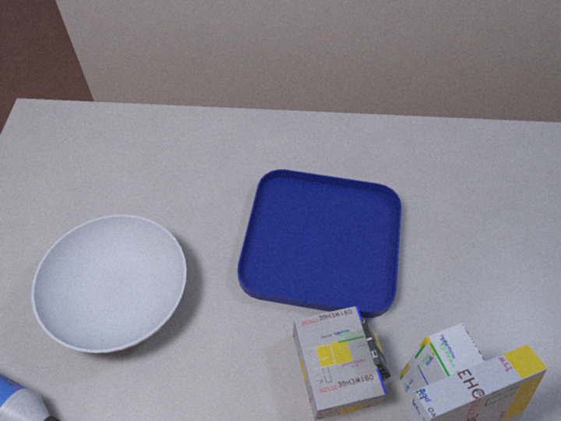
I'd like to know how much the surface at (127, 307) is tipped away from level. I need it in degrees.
0°
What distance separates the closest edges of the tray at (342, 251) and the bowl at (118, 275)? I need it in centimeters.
6.7 cm
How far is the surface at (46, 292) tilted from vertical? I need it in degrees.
31°
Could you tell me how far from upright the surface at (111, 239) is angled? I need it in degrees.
44°
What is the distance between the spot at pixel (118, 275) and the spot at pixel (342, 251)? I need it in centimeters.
29.8 cm
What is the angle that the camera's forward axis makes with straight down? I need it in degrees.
34°
